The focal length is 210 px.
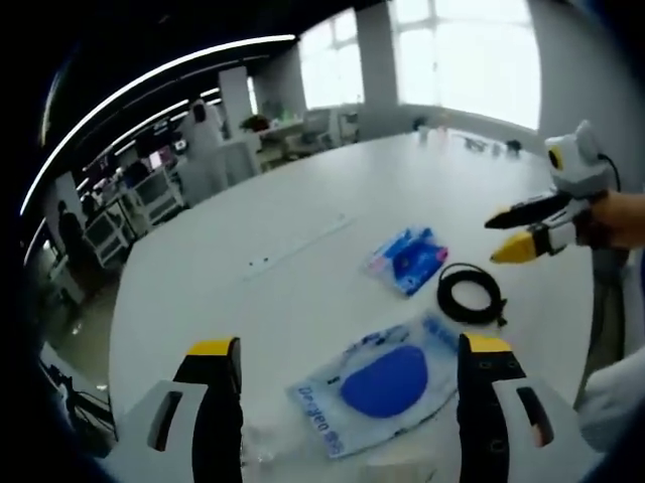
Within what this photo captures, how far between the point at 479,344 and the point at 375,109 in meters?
3.213

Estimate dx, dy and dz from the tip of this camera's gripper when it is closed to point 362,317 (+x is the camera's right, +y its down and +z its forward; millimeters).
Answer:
(28, 49, 168)

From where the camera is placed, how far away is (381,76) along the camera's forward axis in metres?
2.155

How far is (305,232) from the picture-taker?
1.537 ft

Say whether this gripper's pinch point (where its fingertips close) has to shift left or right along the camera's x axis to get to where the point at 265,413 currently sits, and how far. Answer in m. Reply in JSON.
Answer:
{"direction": "left", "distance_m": 0.093}

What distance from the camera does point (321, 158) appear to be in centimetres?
92.9

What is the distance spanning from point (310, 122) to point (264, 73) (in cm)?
368.9

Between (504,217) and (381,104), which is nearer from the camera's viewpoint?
(504,217)

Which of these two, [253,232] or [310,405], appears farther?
[253,232]

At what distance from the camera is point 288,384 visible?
0.728 ft

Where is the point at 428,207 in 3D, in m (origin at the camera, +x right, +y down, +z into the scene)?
(0.212, -0.099, 0.500)

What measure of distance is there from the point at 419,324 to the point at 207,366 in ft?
0.830

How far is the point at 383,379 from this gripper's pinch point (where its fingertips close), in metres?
0.139

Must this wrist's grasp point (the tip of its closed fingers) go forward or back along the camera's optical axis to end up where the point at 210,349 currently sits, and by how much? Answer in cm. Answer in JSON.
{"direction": "back", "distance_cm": 4.4}

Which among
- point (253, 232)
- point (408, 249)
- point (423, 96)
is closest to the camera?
point (408, 249)

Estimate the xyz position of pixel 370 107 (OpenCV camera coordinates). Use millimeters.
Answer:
(378, -2023, 2596)

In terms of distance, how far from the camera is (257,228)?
0.510 m

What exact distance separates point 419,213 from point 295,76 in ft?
15.548

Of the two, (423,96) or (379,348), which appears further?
(423,96)

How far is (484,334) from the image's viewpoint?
0.237 meters

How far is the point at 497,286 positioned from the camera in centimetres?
27.2

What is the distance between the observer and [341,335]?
0.274m

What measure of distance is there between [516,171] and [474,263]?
2.508 feet

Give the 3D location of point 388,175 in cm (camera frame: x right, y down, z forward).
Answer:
(14.9, -24.2, 68.3)

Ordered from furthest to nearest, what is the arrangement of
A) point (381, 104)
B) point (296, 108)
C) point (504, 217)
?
1. point (296, 108)
2. point (381, 104)
3. point (504, 217)

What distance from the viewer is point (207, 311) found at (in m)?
0.319

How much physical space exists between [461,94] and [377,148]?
1.685m
